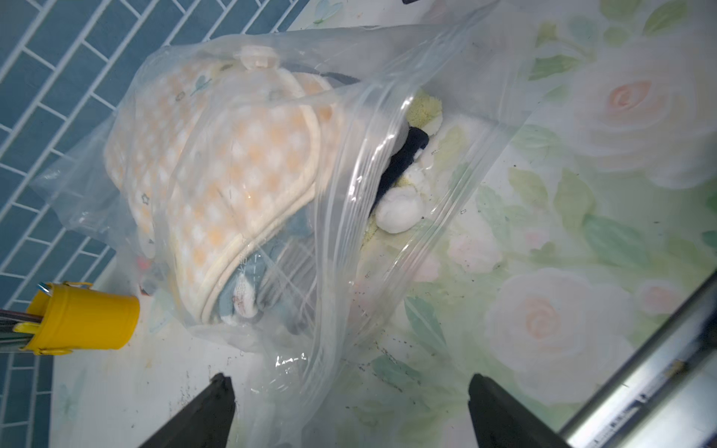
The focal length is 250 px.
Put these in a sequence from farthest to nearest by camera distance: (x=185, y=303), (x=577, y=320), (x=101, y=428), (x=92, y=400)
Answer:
1. (x=92, y=400)
2. (x=101, y=428)
3. (x=185, y=303)
4. (x=577, y=320)

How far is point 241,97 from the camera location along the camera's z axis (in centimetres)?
22.6

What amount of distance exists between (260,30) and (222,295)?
1.846 feet

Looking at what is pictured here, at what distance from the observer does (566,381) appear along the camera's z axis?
0.601ft

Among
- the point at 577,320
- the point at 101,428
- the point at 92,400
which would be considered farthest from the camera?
the point at 92,400

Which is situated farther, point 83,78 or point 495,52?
point 83,78

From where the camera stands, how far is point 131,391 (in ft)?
1.32

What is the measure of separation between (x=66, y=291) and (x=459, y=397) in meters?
0.57

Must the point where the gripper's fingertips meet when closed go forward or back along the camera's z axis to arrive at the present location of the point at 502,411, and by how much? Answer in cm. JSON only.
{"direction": "back", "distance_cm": 2.3}

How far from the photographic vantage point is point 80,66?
1.361 ft

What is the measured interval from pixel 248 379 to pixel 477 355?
259mm

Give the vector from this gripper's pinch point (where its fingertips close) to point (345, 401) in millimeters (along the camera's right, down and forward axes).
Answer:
(-6, 99, 151)

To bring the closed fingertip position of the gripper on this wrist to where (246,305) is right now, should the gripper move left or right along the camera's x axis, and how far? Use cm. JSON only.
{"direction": "left", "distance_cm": 9.5}

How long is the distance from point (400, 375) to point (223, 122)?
26.8cm

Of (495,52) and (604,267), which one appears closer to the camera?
(604,267)

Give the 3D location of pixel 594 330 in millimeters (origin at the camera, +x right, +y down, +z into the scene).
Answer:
(180, 63, 185)

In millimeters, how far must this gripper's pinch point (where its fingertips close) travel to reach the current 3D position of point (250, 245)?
152

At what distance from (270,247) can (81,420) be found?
0.54m

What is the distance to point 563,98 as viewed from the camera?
0.24 m

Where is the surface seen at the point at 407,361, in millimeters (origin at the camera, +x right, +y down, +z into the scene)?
(52, 107, 233)

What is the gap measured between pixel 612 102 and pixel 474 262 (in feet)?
0.59

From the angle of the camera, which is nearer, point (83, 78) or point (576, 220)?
point (576, 220)

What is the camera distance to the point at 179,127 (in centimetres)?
26.4

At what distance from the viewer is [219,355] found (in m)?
0.34

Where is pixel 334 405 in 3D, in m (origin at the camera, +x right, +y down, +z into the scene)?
(-0.016, 0.155, 0.250)

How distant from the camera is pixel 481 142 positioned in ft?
0.87

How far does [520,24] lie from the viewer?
28.4 centimetres
